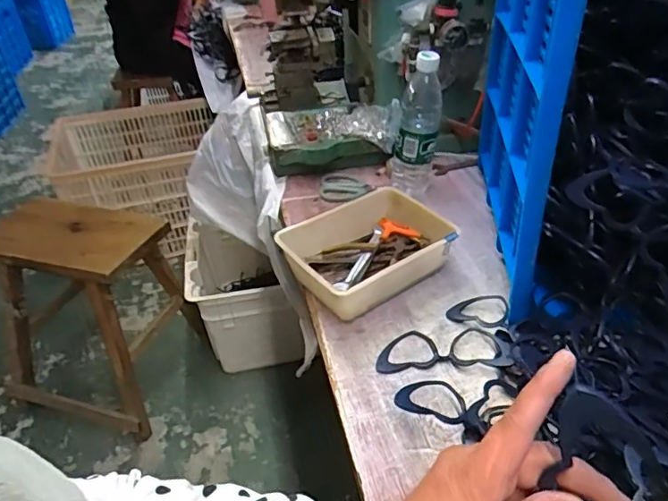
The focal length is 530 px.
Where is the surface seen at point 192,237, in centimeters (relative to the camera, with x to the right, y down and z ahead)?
(-39.9, -3.7, 153.0)

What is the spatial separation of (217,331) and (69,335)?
22.03 inches

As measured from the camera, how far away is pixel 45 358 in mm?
1572

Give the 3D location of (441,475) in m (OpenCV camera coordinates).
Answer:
(0.054, 0.112, 0.259)

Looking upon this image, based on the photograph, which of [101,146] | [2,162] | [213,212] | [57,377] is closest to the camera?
[213,212]

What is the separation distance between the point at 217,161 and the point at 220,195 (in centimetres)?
10.2

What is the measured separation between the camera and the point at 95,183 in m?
1.742

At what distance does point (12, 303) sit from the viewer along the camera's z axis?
49.36 inches

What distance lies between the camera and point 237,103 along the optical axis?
1.194m

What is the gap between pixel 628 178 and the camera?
453mm

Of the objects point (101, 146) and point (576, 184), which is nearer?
point (576, 184)

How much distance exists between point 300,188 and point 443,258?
31.0 cm

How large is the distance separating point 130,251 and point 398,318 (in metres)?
0.789

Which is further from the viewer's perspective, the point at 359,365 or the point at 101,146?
the point at 101,146

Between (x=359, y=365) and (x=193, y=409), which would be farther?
(x=193, y=409)

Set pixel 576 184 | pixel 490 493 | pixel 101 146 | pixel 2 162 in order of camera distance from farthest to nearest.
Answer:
pixel 2 162 → pixel 101 146 → pixel 576 184 → pixel 490 493

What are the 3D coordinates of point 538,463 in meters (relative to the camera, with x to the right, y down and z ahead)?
(0.102, 0.106, 0.255)

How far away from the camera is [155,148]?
216.3 centimetres

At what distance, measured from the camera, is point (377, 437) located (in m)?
0.520

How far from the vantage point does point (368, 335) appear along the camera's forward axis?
0.634 m

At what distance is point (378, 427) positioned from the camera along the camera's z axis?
529 millimetres

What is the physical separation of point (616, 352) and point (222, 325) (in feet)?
3.511

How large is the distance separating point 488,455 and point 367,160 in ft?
2.436
